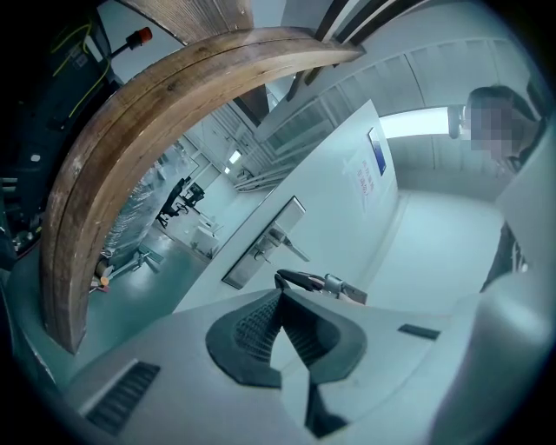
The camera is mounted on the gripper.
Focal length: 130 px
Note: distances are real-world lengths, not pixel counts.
Pixel (222,123) and pixel (301,191) sit about three hundred thirty-three centimetres from each other.
From the viewpoint of this photo, pixel (284,297) is ten centimetres away.
In this image, the depth of pixel (181,285) is roughly one hundred fifty centimetres.
In this image, the depth of pixel (301,191) is roughly forty centimetres.
Pixel (373,172) is at a depth of sixty-one centimetres.
